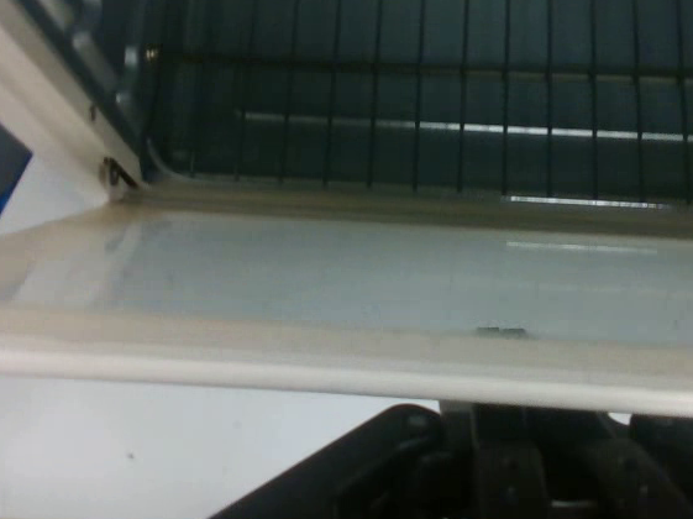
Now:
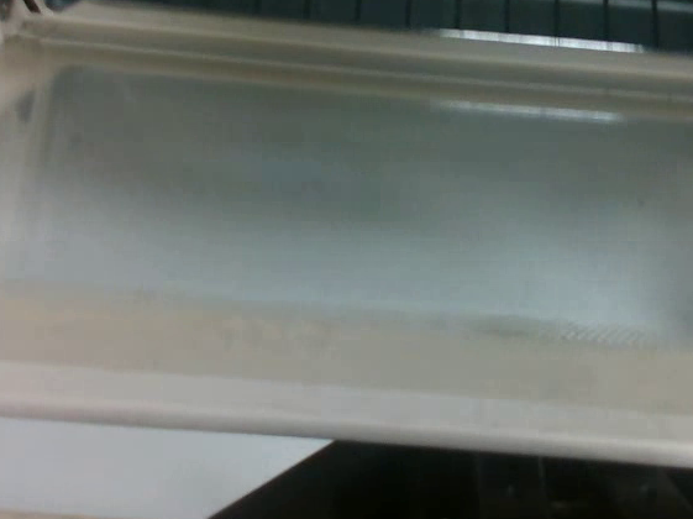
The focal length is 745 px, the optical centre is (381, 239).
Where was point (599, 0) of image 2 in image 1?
[633, 141]
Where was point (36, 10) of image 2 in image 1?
[135, 185]
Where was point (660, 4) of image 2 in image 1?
[690, 143]
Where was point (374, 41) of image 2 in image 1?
[428, 201]
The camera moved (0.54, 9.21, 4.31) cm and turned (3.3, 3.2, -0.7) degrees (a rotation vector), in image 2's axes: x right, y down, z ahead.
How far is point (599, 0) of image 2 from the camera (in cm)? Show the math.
Match in image 1: (633, 141)
Lens distortion: small
Without the rotation = (633, 141) rotated by (-3.3, -3.2, 0.7) degrees = (587, 188)
Disparity in y = 188 - 0 = 188 px
Pixels from centre = 188 - 239 = -51 px
Depth = (focal length * move down - pixels from centre * move ahead) / disparity = (745 * 9.21 - (-51) * 4.31) / 188 = (6861.45 - (-219.81)) / 188 = 7081.26 / 188 = 37.7 cm
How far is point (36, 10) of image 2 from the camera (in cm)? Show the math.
Match in image 1: (135, 185)
Lens distortion: small
Without the rotation = (135, 185) rotated by (-3.3, -3.2, 0.7) degrees = (89, 224)
Disparity in y = 224 - 10 = 214 px
Pixels from centre = 224 - 239 = -15 px
Depth = (focal length * move down - pixels from centre * move ahead) / disparity = (745 * 9.21 - (-15) * 4.31) / 214 = (6861.45 - (-64.65)) / 214 = 6926.1 / 214 = 32.4 cm
